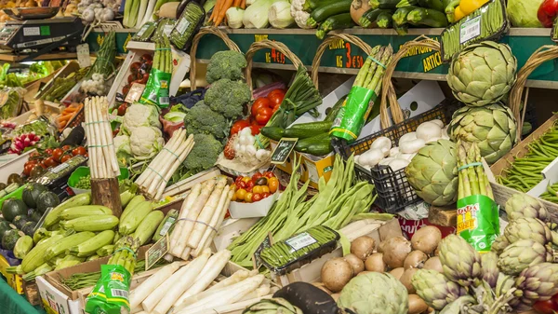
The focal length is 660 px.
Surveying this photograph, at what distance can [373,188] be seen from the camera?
343cm

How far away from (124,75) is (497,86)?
4123mm

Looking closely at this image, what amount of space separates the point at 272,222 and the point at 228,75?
1.68 m

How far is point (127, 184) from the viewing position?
4426mm

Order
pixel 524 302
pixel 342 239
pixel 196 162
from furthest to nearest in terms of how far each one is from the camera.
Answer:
pixel 196 162
pixel 342 239
pixel 524 302

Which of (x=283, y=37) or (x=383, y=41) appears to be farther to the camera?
(x=283, y=37)

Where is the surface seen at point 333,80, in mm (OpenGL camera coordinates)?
(416, 583, -5008)

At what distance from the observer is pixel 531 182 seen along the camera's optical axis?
9.44 feet

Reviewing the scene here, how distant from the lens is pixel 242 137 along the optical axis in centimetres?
429

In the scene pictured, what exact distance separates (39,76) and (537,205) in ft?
27.8

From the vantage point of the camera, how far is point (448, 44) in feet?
10.8

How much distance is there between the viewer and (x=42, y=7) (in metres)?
7.47

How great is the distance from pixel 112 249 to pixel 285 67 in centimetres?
188

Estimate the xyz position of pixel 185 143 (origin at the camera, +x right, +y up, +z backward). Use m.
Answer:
(-0.67, 0.10, -4.68)

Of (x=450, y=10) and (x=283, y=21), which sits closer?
(x=450, y=10)

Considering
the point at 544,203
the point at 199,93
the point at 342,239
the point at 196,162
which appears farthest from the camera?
the point at 199,93

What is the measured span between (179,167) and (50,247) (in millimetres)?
1245

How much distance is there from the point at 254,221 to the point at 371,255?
0.93 meters

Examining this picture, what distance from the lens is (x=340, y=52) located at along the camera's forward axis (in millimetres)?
4191

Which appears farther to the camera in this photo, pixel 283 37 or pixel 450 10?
pixel 283 37

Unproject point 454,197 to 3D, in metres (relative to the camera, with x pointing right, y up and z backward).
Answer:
(0.80, -0.18, -2.99)

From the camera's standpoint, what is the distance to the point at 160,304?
3010 millimetres

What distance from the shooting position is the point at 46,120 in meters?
6.73
